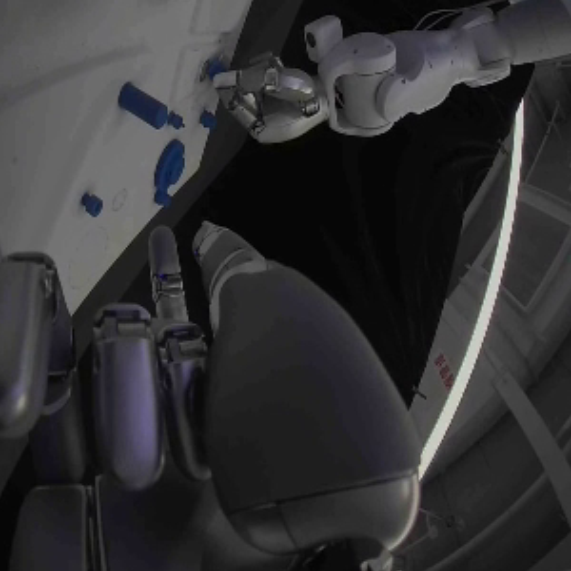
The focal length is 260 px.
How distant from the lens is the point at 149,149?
0.791 ft

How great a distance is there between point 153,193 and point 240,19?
0.232 meters

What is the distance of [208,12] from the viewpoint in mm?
194

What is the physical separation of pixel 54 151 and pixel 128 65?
2.84 inches

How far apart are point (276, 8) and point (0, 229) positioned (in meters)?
0.547

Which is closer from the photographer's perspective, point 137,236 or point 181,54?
point 181,54

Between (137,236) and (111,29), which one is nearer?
(111,29)

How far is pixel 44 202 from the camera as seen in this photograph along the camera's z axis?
111 millimetres

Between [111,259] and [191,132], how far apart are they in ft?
0.626

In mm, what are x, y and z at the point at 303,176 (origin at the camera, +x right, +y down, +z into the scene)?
(67, -289, 835)

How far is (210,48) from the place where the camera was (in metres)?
0.244

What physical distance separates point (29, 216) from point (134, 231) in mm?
216

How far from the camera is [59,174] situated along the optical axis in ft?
0.378

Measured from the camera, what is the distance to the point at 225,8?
0.219 metres

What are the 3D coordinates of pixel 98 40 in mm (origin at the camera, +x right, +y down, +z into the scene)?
(-109, -128, 104)

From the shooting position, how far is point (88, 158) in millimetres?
138

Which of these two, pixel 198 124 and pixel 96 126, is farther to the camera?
pixel 198 124

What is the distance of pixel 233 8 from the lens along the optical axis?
23.4cm

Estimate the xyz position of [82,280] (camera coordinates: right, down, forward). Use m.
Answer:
(-0.218, -0.005, 0.220)

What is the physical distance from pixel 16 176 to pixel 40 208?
0.032 metres

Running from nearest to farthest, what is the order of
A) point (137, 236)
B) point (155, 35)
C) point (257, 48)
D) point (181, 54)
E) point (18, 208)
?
point (18, 208) → point (155, 35) → point (181, 54) → point (137, 236) → point (257, 48)

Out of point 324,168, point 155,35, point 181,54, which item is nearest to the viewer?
point 155,35

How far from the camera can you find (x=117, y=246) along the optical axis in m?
0.274
